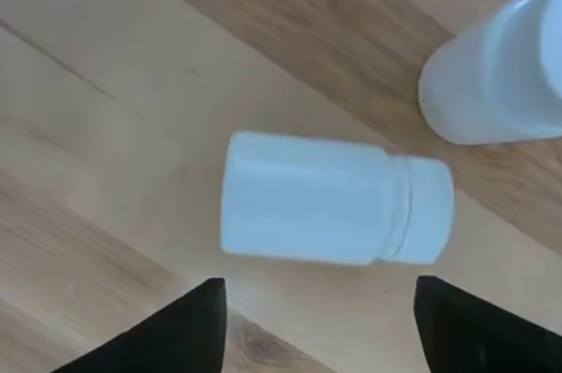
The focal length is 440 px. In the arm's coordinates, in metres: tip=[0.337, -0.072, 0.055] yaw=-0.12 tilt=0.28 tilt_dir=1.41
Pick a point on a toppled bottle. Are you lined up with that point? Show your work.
Toppled bottle: at (333, 217)
Spot straight below the gripper: (310, 259)
Gap right in the picture ≈ 0.004 m
Gap up in the picture ≈ 0.018 m
Picture right, in the arm's axes = (cos(yaw), sin(yaw)) = (cos(-0.12), sin(-0.12)) = (0.993, -0.120)
Picture up, in the arm's axes = (-sin(yaw), cos(yaw)) = (0.120, 0.993)
Move = gap right × picture right + gap up × picture up = 0.004 × (0.993, -0.120) + 0.018 × (0.120, 0.993) = (0.006, 0.017) m
Target = tip + move = (0.337, -0.072) + (0.006, 0.017) = (0.343, -0.055) m
Distance to move = √(0.006² + 0.017²) = 0.018 m
Lined up (within 0.02 m)? 0.018 < 0.02, so yes
